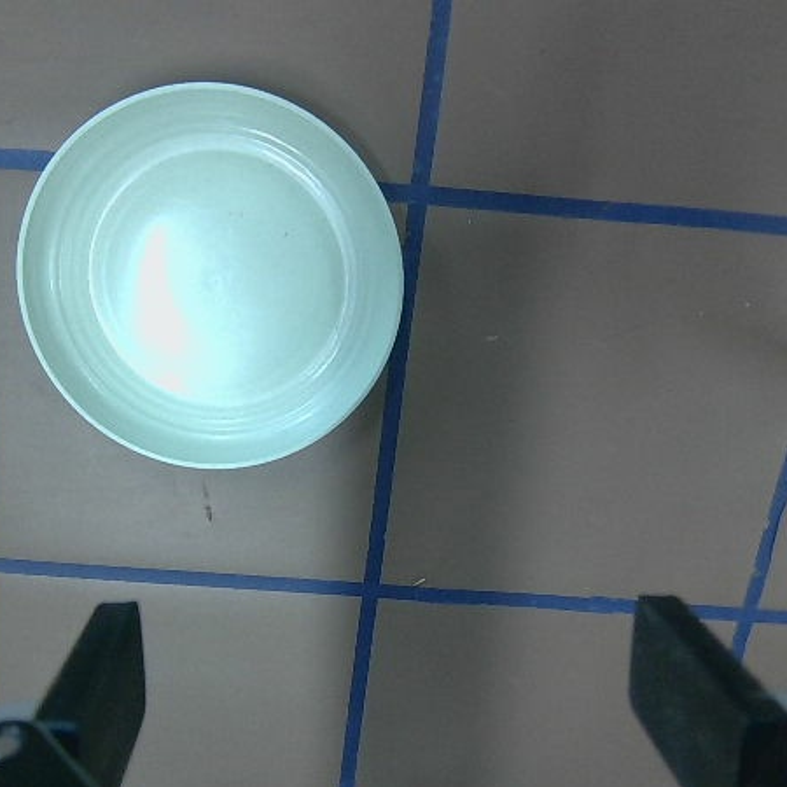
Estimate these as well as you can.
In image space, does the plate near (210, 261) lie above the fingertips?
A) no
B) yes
B)
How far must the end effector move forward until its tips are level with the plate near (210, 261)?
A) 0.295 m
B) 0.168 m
A)
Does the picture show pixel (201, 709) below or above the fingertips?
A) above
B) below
B)
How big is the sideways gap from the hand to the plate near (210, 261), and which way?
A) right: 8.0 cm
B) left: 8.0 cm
B)
